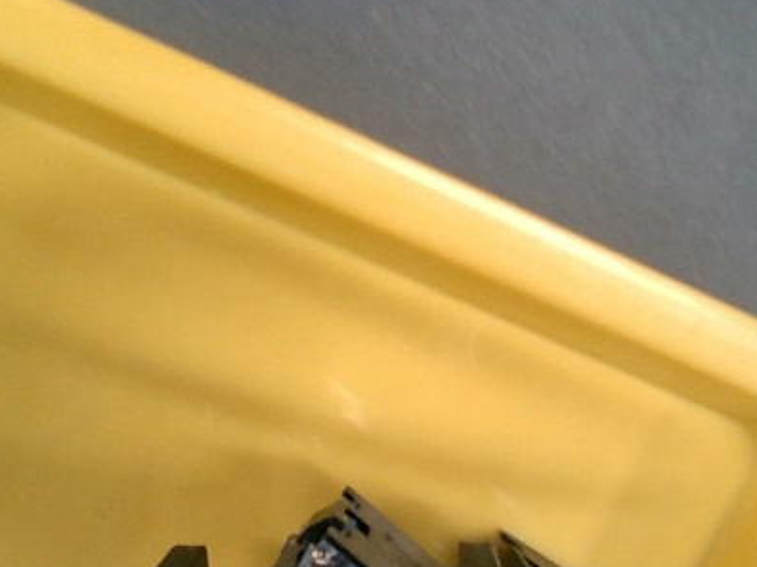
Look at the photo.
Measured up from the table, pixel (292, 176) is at 0.03 metres.
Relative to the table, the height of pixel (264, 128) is 0.03 metres.
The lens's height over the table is 0.17 metres.
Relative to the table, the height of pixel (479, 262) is 0.03 metres.
